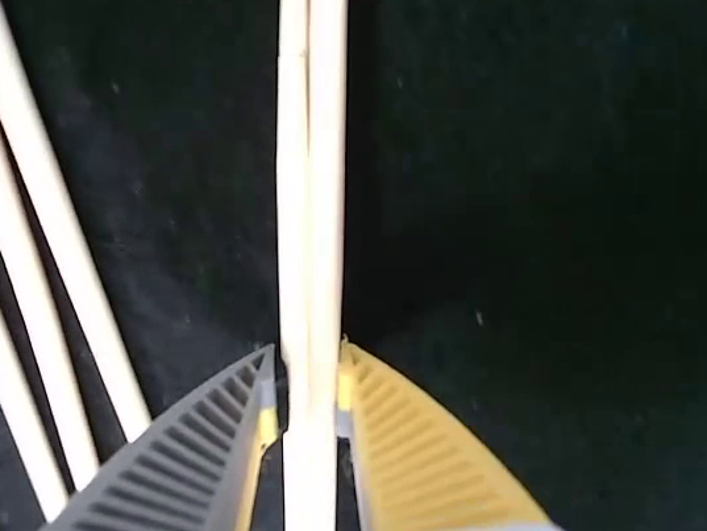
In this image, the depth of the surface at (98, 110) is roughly 103mm.
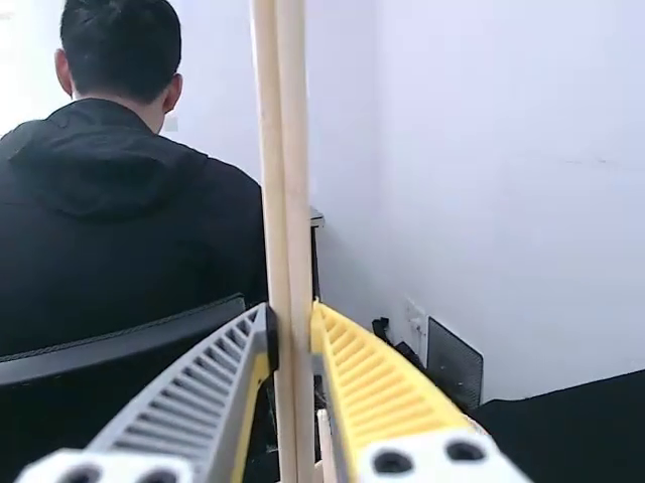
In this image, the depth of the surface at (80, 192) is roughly 490mm.
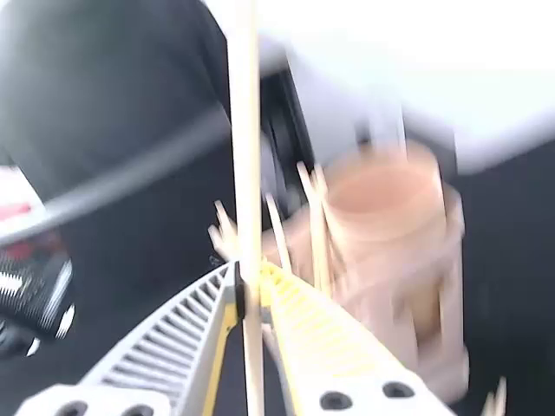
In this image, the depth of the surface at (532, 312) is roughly 384mm.
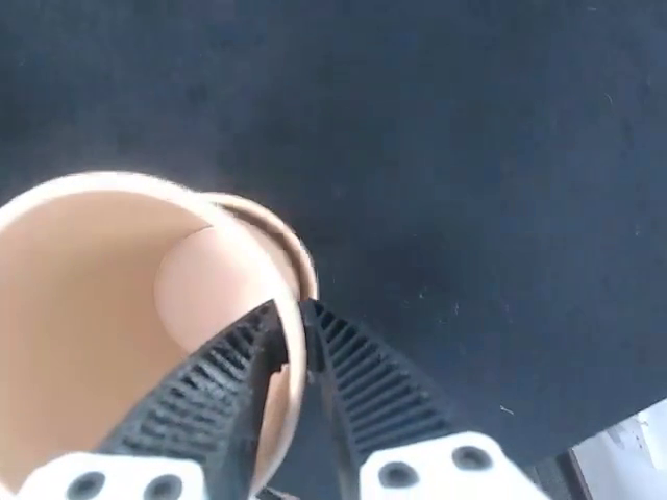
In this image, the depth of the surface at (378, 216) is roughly 256mm.
